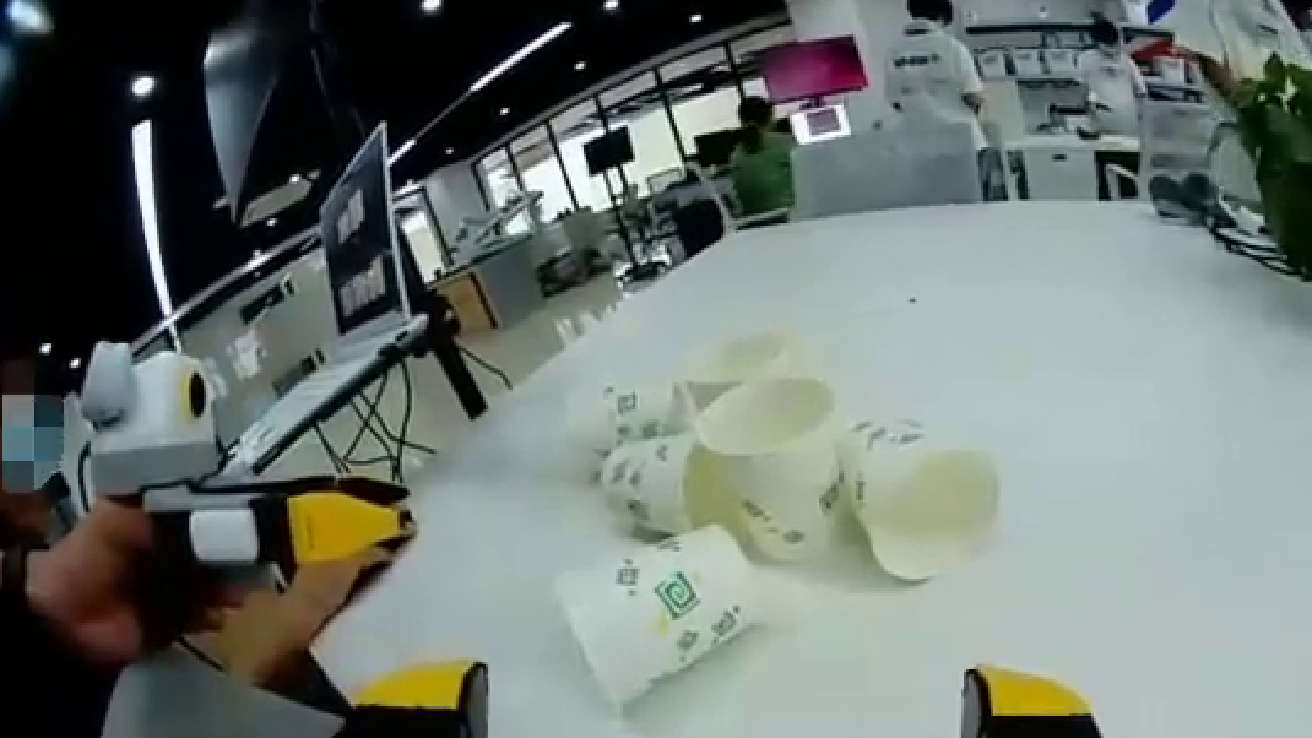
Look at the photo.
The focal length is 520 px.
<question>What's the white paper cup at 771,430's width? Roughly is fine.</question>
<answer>6 cm or so.</answer>
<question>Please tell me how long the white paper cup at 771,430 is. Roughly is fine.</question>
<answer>Looks like 10 cm.</answer>
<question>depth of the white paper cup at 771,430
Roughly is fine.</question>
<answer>Somewhere near 28 cm.</answer>
